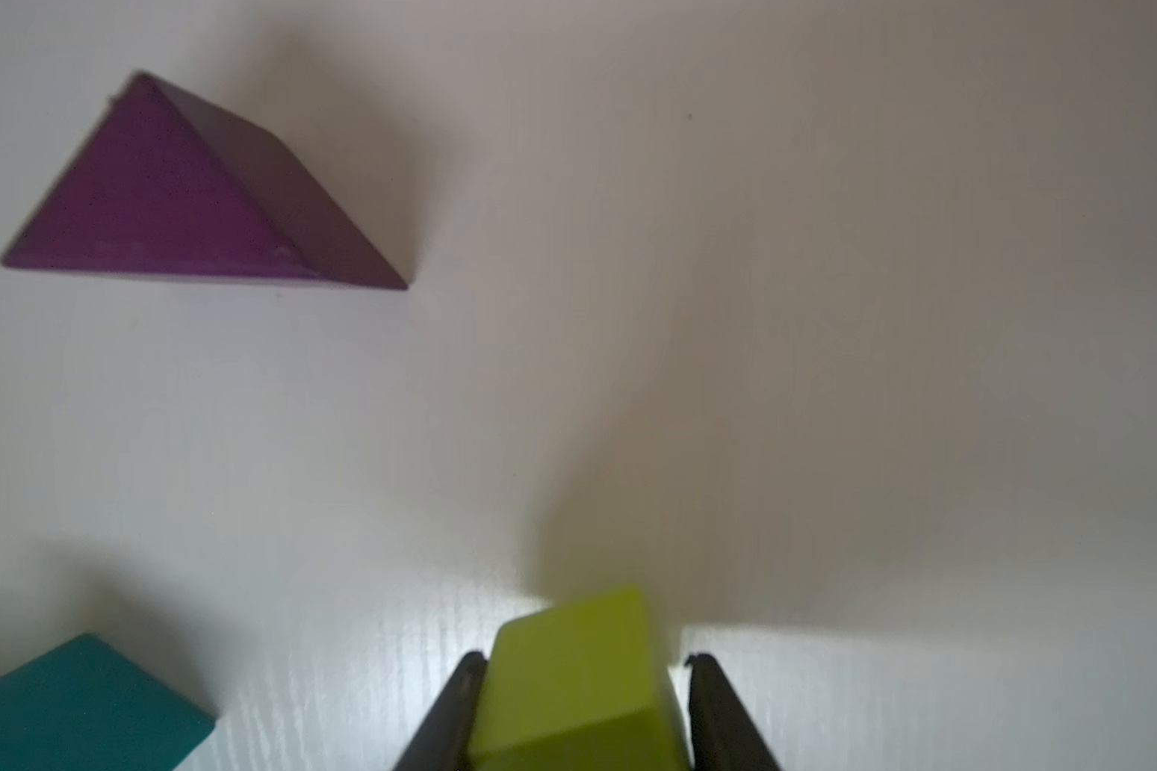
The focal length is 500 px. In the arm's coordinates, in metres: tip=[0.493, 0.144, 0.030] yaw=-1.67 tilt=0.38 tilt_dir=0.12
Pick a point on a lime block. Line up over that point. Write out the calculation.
Lime block: at (577, 737)
Where the gripper would land: (585, 688)
Gap right in the picture ≈ 0.000 m
Gap up in the picture ≈ 0.010 m (as if seen from straight overhead; perspective puts the point's pixel below the landing spot)
Picture right, in the arm's axes = (cos(yaw), sin(yaw)) = (cos(-1.67), sin(-1.67)) = (-0.099, -0.995)
Picture up, in the arm's axes = (-sin(yaw), cos(yaw)) = (0.995, -0.099)
Move = gap right × picture right + gap up × picture up = 0.000 × (-0.099, -0.995) + 0.010 × (0.995, -0.099) = (0.010, -0.001) m
Goal = tip + move = (0.493, 0.144) + (0.010, -0.001) = (0.503, 0.143) m
Length of the move = √(0.010² + (-0.001)²) = 0.010 m
Lined up to begin with (within 0.02 m)? 0.010 < 0.02, so yes
